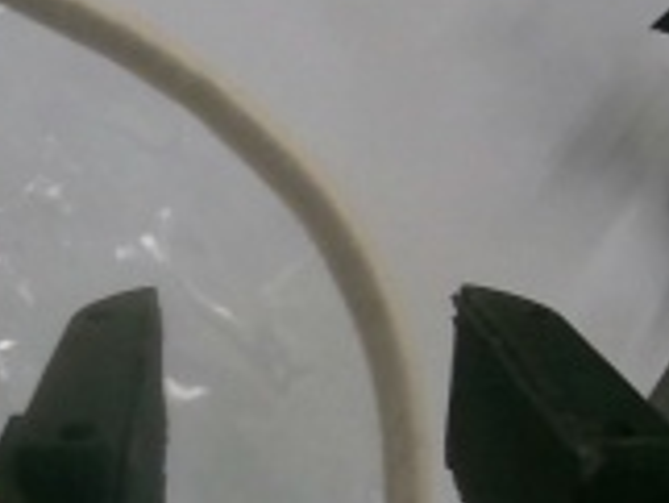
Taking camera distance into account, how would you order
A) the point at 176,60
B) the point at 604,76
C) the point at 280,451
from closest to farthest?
the point at 176,60, the point at 280,451, the point at 604,76

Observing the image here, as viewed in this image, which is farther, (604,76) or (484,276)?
(604,76)

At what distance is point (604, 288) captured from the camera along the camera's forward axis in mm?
505

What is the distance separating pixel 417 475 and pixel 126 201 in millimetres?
259

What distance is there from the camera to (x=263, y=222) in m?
0.402

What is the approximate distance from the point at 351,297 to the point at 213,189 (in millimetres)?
254

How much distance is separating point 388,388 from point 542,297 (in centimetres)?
34.9

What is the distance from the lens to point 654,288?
1.730ft

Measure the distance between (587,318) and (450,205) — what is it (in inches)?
3.83

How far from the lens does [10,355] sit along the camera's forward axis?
319mm

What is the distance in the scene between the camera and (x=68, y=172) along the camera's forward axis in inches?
14.12

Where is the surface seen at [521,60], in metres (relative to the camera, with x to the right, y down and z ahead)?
(0.104, -0.108, 0.537)

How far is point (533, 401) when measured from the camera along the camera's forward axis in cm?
8.2

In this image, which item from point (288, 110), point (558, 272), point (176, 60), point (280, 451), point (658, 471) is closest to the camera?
point (658, 471)

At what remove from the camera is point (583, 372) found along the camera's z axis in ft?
0.284

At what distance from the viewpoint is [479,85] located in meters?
0.510

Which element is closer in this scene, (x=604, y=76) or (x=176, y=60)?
(x=176, y=60)

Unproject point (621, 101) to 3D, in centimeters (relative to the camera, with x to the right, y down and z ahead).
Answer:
(16.9, -8.8, 57.1)

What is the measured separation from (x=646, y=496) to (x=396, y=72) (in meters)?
0.420

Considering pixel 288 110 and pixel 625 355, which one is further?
pixel 625 355

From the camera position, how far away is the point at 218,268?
0.380 meters

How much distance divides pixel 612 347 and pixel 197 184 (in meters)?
0.242

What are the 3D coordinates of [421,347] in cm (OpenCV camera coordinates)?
(3.9, 4.5, 42.3)
